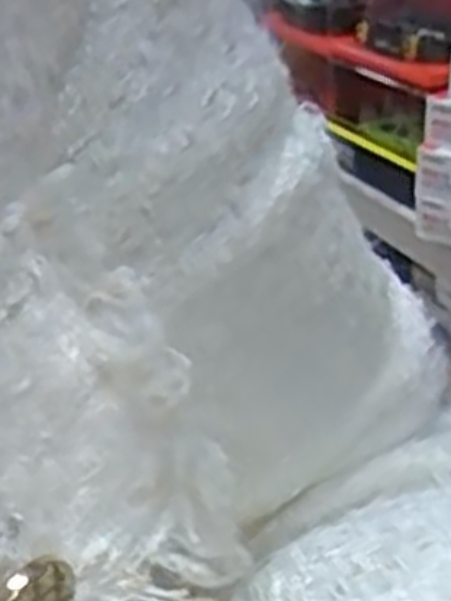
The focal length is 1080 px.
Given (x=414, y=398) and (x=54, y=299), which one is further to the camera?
(x=414, y=398)

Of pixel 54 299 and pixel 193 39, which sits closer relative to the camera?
pixel 54 299

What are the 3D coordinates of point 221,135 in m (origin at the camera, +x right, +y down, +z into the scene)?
(-0.001, -0.033, 0.226)

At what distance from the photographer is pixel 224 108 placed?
0.227m

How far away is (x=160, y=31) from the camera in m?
0.215

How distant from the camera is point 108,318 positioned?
0.572ft

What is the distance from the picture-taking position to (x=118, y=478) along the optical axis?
0.565 feet

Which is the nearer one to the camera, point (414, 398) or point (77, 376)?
point (77, 376)

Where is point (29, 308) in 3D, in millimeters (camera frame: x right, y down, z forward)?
(-30, 1, 169)

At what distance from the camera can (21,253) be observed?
16.9 centimetres

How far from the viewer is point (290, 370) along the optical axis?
0.248 m

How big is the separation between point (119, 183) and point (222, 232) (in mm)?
30

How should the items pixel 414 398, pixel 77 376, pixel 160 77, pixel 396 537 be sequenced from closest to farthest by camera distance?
pixel 77 376 → pixel 160 77 → pixel 396 537 → pixel 414 398

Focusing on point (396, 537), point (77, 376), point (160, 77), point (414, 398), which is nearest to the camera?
point (77, 376)

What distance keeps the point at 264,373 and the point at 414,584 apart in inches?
2.26

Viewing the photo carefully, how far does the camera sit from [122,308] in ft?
0.569

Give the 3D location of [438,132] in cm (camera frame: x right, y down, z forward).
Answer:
(15.8, -12.2, 83.1)

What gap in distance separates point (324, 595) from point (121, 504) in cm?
8.8

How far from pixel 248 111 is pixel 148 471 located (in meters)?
0.092

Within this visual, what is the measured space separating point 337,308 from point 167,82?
0.072 m

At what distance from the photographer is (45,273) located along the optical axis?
17.2 cm

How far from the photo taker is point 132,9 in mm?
210

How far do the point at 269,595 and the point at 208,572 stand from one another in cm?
8.5
